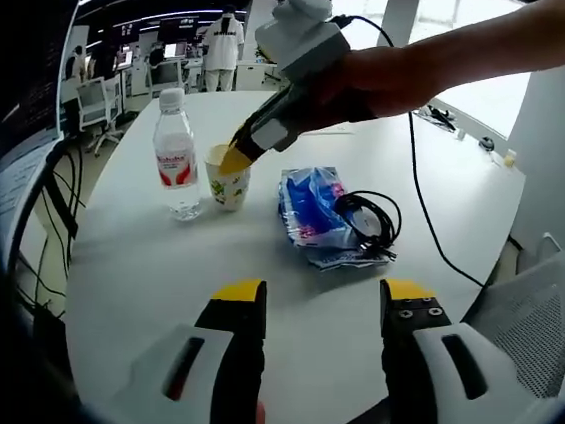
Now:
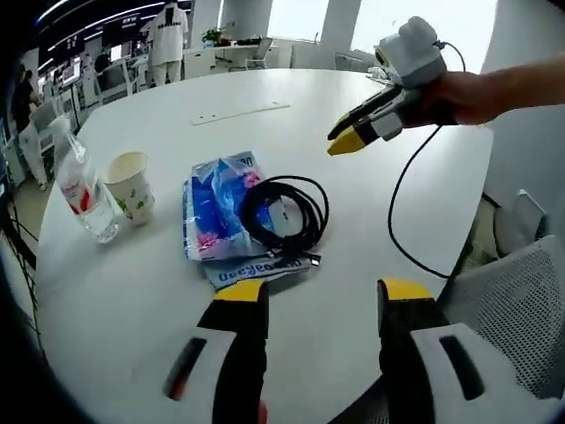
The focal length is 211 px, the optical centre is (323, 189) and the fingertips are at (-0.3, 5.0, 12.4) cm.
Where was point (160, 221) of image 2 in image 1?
[250, 211]
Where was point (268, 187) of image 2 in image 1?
[353, 198]
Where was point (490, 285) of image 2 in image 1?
[508, 297]
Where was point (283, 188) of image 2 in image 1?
[365, 200]
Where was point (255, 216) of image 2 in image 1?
[346, 218]
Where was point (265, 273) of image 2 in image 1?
[358, 261]
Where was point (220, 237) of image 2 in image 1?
[321, 229]
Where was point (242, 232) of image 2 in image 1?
[345, 226]
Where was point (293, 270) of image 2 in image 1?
[376, 262]
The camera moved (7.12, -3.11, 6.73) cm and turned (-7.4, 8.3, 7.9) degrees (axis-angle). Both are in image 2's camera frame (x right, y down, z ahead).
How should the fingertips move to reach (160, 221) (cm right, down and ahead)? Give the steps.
Same point in image 1: (250, 211)
Lens distortion: too large to triangulate
Depth by eye ~ 21.9 cm
Right of the camera ~ -21.9 cm
Down from the camera ~ 4.3 cm
Offset = (right, down, depth) - fingertips = (-21.9, 4.3, 21.9) - (-0.3, 5.0, 12.4) = (-21.6, -0.7, 9.5) cm
Between the fingers? no
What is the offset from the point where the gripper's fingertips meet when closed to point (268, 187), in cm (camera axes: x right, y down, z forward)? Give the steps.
Same point in image 1: (353, 198)
Lens distortion: small
Corrected for the turn = (353, 198) rotated by (7.4, -8.3, -7.9) degrees = (321, 169)
Disparity in x = 321 - 268 = 53 px
Pixels from centre = 321 - 323 = -2 px
Depth = (focal length * move right - pixels from centre * move ahead) / disparity = (211 * 7.12 - (-2) * 6.73) / 53 = (1502.32 - (-13.46)) / 53 = 1515.78 / 53 = 28.6 cm
Right of the camera ~ -7.6 cm
Down from the camera ~ -0.3 cm
Offset = (right, down, depth) - fingertips = (-7.6, -0.3, 28.6) - (-0.3, 5.0, 12.4) = (-7.3, -5.3, 16.2) cm
Between the fingers? no
